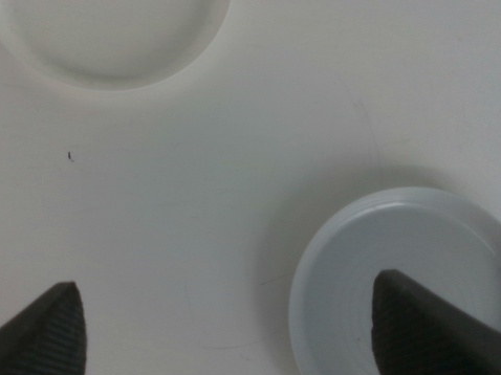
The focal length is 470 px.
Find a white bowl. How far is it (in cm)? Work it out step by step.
Position in the image: (105, 38)
Edges: (4, 45), (209, 45)
Span in the image = 209 − 4 = 205 px
Real span ≈ 15.0 cm
Depth = focal length × real span / span in the image = 470 × 15.0 / 205 = 34.4 cm
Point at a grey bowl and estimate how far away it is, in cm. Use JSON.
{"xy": [437, 247], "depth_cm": 34.8}
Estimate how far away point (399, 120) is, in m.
0.369
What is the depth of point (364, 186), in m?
0.359
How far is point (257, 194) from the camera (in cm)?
35.2
